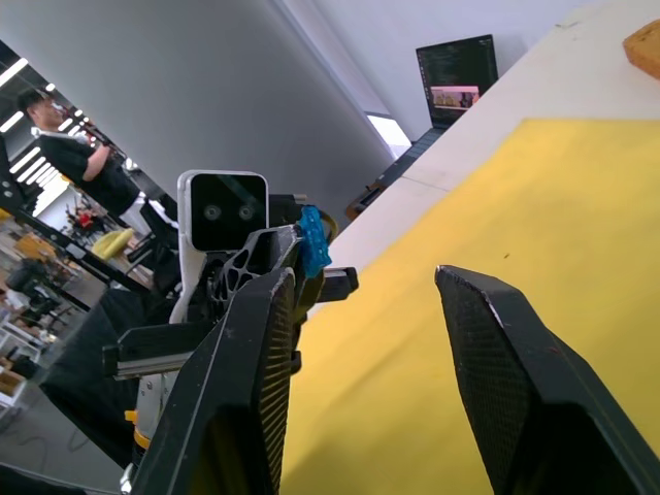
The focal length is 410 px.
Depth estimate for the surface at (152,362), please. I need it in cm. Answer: 15.4
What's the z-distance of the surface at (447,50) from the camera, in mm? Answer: 996
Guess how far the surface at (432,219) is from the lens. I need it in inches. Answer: 18.2
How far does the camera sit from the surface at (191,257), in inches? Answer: 8.4
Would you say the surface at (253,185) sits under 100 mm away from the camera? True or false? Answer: false
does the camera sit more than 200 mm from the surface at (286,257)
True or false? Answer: false
